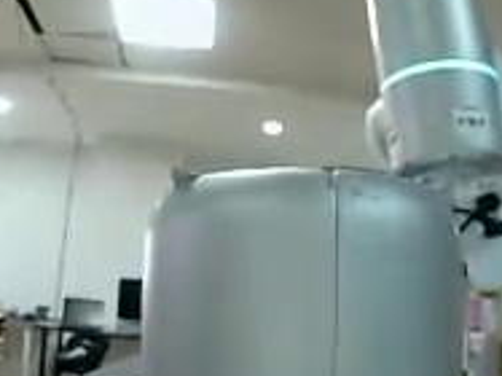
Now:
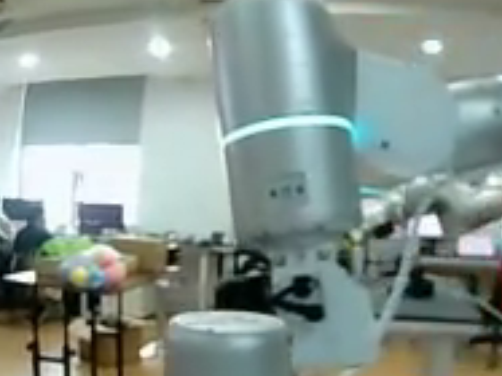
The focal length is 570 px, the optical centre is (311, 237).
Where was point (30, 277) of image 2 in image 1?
out of view
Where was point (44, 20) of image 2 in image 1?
out of view
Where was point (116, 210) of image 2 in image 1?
out of view
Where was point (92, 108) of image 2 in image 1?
out of view
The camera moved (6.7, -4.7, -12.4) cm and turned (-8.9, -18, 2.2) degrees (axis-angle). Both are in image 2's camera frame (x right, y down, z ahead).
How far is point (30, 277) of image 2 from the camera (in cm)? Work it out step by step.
Same point in image 1: out of view, so can't triangulate
Estimated depth: about 207.6 cm
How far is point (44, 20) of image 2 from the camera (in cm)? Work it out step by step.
Same point in image 1: out of view, so can't triangulate
Estimated depth: about 399.4 cm
